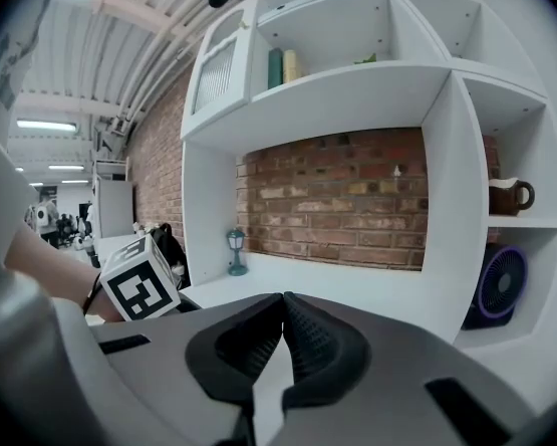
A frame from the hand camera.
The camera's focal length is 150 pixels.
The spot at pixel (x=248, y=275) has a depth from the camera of 0.616 meters.
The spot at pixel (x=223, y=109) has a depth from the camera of 0.310 meters.
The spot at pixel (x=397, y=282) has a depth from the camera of 0.372 meters.
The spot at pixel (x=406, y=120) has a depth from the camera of 0.285 meters.
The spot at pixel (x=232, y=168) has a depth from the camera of 0.638 meters.
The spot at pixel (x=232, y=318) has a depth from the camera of 0.069 meters.
